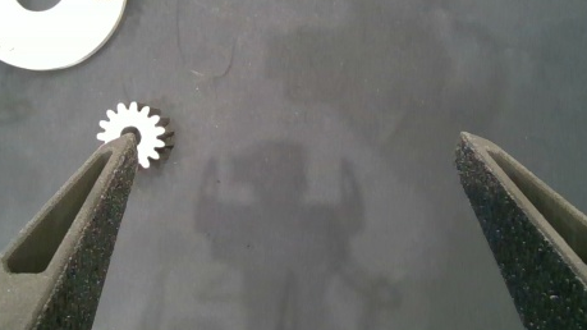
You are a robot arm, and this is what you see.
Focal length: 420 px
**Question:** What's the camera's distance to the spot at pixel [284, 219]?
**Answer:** About 33.2 cm

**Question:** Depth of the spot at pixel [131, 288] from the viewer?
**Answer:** About 32.9 cm

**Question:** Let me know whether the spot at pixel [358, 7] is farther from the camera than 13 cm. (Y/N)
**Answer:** Y

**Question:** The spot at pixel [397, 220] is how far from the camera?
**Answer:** About 33.7 cm

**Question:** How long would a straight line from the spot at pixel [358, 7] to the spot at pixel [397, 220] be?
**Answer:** About 16.9 cm

